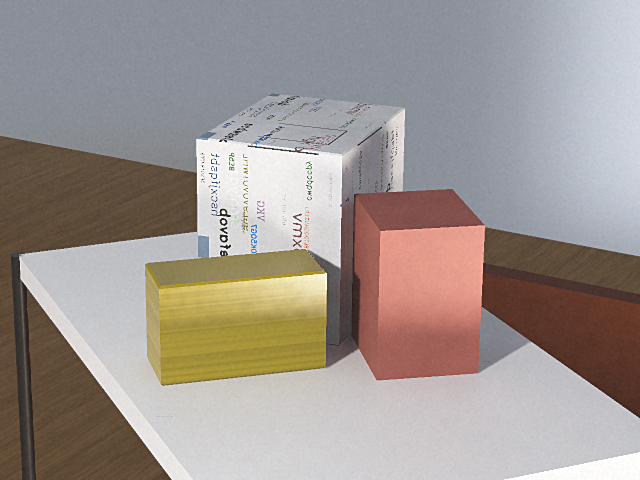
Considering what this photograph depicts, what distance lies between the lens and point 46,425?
4.330m

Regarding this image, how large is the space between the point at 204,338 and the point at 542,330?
0.544 meters

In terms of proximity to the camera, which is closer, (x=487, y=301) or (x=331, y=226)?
(x=331, y=226)

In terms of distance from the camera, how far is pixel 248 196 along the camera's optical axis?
821 mm

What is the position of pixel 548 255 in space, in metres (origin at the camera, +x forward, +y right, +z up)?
(5.597, 0.759, -0.052)

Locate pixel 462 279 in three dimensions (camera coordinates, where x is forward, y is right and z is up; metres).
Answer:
(0.782, 0.066, -0.018)

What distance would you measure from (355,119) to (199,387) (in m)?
0.167

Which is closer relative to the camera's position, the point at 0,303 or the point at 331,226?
the point at 331,226

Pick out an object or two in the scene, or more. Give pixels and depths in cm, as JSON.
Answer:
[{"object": "block", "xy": [417, 283], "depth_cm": 77.9}]

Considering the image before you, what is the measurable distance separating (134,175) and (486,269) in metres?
5.174

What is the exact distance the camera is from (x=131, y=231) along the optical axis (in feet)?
18.961

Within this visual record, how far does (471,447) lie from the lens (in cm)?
72.6

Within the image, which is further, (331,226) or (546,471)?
(331,226)

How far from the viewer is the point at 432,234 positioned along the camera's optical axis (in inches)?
30.39

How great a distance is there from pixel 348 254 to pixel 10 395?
3.794 meters

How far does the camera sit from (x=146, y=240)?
38.37 inches

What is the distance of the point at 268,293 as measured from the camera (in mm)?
781

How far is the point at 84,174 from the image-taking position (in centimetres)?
639.9
